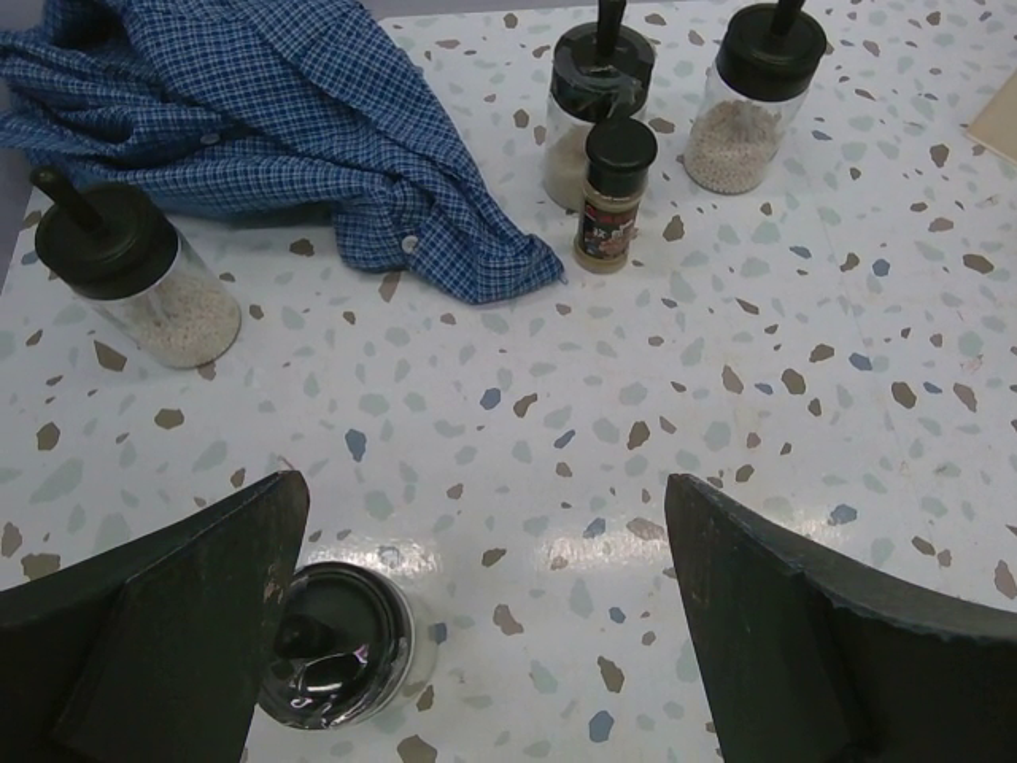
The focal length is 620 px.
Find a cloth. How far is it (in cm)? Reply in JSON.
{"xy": [231, 107], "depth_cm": 41.2}
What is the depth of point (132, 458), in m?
0.38
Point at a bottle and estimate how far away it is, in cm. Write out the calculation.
Location: (774, 43)
Edge pixels: (707, 74), (796, 112)
Size in pixels = sqrt((796 - 707)**2 + (112 - 74)**2) = 97 px
Actual size ~ 6.3 cm
Depth = focal length * actual size / size in pixels = 620 * 6.3 / 97 = 40.3 cm
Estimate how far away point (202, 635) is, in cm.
9.7
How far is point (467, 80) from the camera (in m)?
0.52
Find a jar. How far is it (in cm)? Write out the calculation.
Location: (104, 237)
Edge pixels: (37, 170), (220, 354)
Size in pixels = sqrt((220 - 37)**2 + (354 - 170)**2) = 260 px
Actual size ~ 14.6 cm
Depth = focal length * actual size / size in pixels = 620 * 14.6 / 260 = 34.8 cm
